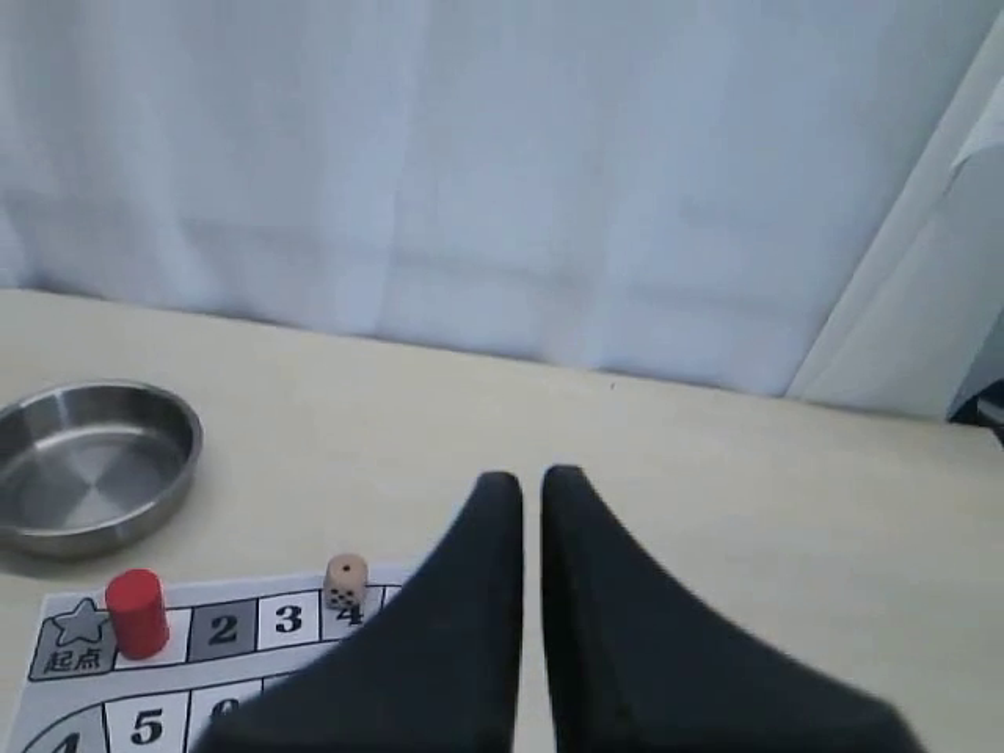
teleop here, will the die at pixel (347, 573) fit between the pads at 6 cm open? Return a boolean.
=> True
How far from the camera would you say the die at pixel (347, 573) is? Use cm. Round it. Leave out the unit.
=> 59
